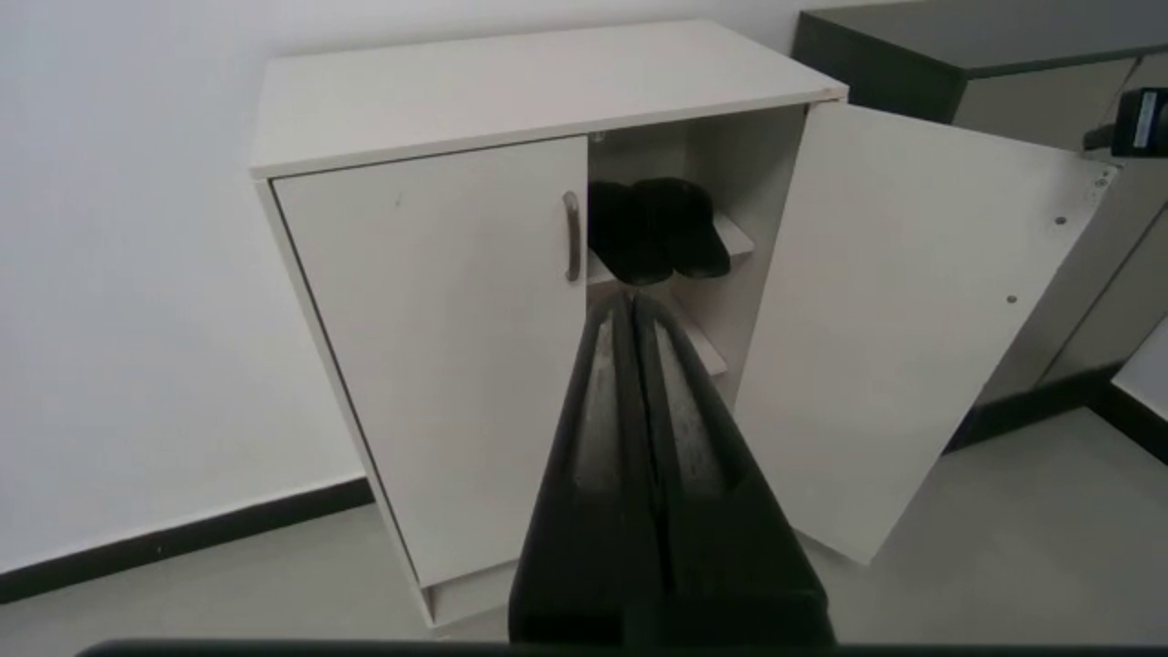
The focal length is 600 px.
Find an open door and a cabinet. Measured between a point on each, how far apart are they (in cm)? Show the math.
Open door: pixel (913, 309), depth ≈ 65.7 cm
Cabinet: pixel (511, 93), depth ≈ 55.0 cm
Gap in the image plane ≈ 47.0 cm
Depth gap = 65.7 - 55.0 = 10.7 cm
Total distance = sqrt(gap in the image plane^2 + depth gap^2) = sqrt(47.0^2 + 10.7^2) = 48.2 cm
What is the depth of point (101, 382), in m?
0.82
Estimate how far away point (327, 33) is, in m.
0.66
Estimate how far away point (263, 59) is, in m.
0.65
